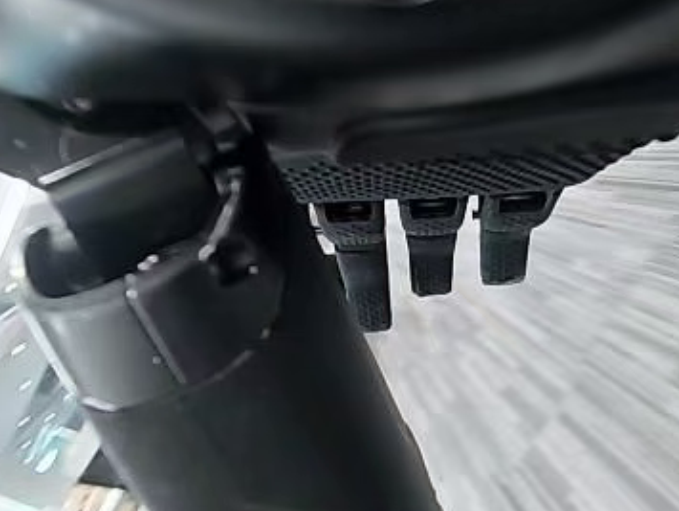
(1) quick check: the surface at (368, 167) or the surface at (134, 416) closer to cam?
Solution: the surface at (134, 416)
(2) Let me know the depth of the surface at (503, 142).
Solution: 0.069 metres
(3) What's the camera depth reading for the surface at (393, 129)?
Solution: 0.065 metres
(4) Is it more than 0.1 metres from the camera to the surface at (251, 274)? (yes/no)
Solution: no
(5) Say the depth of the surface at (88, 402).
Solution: 0.065 metres
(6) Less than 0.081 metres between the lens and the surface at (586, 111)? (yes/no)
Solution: yes
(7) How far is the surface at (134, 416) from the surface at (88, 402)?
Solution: 0.006 metres
